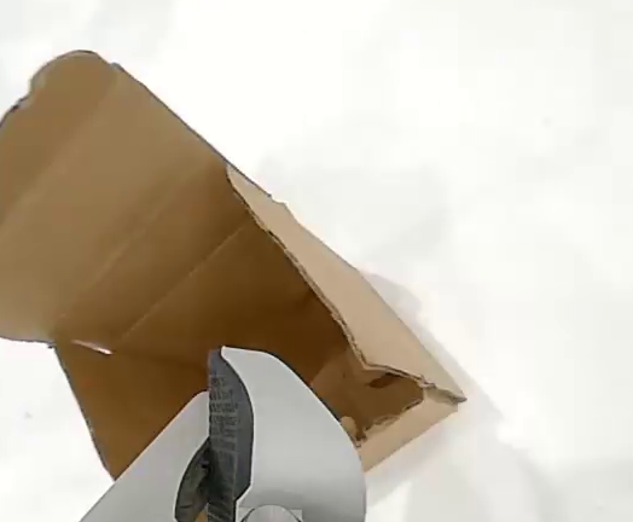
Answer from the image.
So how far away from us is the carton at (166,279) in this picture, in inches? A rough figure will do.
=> 7 in
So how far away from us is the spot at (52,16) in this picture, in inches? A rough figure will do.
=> 15 in
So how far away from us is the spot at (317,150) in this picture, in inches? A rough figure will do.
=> 12 in
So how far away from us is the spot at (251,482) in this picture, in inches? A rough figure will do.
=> 3 in
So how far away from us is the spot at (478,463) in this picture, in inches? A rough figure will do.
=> 9 in
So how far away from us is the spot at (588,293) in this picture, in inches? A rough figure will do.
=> 9 in
